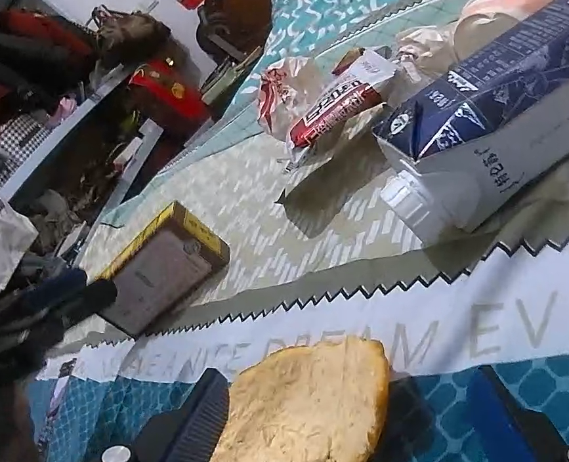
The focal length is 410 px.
> I want to know how far the orange peel at [298, 434] is from the camera. Report lengths in meters.
about 0.128 m
> Please determine how far apart pixel [25, 277] and pixel [505, 266] are. Report lengths in meters.
about 1.397 m
> I need the actual distance from the orange peel at [298, 434] to pixel [139, 123], not the on-screen one. Report lengths in meters.
about 2.128 m
> Give me the depth of pixel [472, 325]. Report lengths in meters.
about 0.125 m
> does the camera sit more than 0.3 m from pixel [505, 266]
Return a boolean.
false
